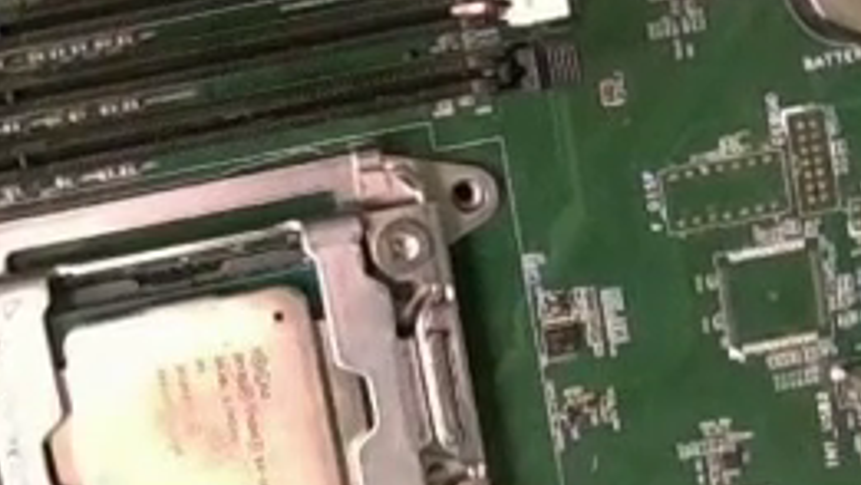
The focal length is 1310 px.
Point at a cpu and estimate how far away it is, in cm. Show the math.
Pixel: (206, 433)
Opposite edges: (54, 464), (332, 409)
Apparent size = √((332 - 54)² + (464 - 409)²) = 283 px
True size ≈ 4.4 cm
Depth = focal length × true size / apparent size = 1310 × 4.4 / 283 = 20.4 cm
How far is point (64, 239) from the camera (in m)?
0.206
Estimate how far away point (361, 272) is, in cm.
20.0
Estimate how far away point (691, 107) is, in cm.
20.6
